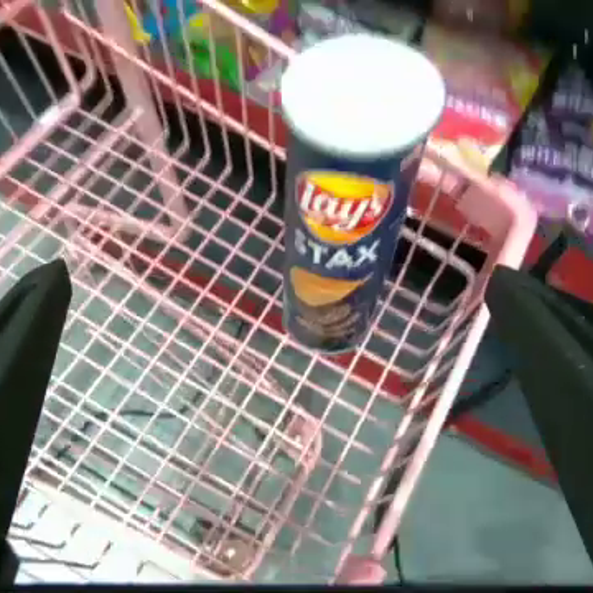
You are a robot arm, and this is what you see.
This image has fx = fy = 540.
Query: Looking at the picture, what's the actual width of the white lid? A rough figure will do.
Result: 7 cm
